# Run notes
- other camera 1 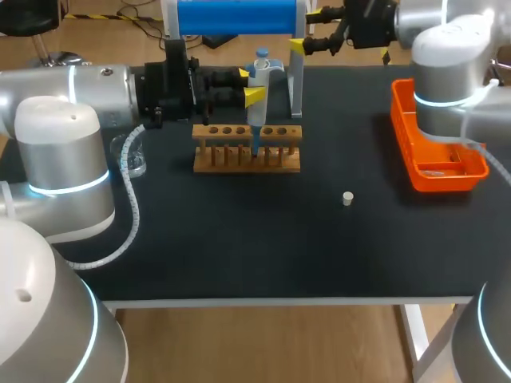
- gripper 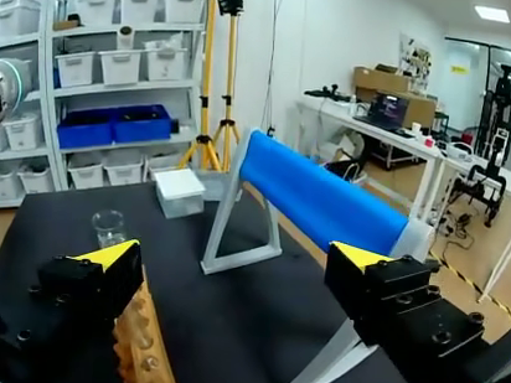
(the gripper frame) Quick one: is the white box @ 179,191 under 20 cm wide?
Yes.
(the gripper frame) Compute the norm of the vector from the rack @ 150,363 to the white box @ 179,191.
The distance separating the rack @ 150,363 and the white box @ 179,191 is roughly 43.1 cm.
